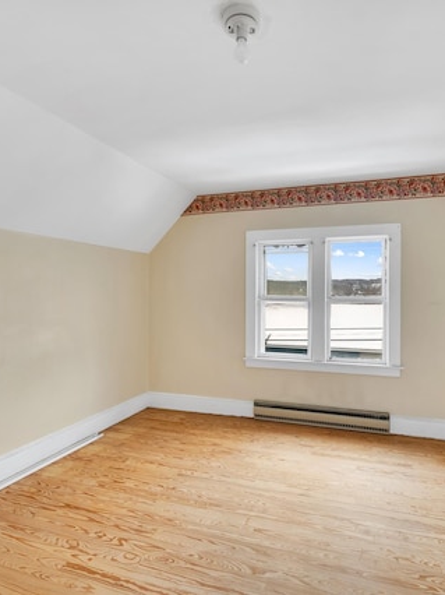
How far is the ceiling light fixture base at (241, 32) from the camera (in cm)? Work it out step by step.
Edges: (223, 4), (246, 60)
Physical span: about 24.0 cm
Span in the image = sqrt((246 - 223)^2 + (60 - 4)^2) = 61 px
Focal length: about 390 px
Depth = focal length * physical span / span in the image = 390 * 24.0 / 61 = 153.4 cm
